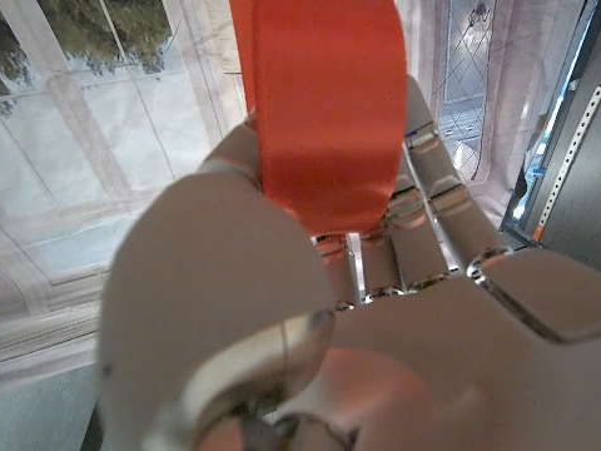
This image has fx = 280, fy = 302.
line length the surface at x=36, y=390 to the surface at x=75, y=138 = 1147 mm.
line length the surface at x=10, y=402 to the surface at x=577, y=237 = 2396 mm.
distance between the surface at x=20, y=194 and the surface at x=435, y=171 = 648 mm.
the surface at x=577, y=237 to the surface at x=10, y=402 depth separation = 205 mm.
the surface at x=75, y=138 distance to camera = 479 mm.
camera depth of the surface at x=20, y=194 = 506 mm.
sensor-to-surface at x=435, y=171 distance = 103 mm.
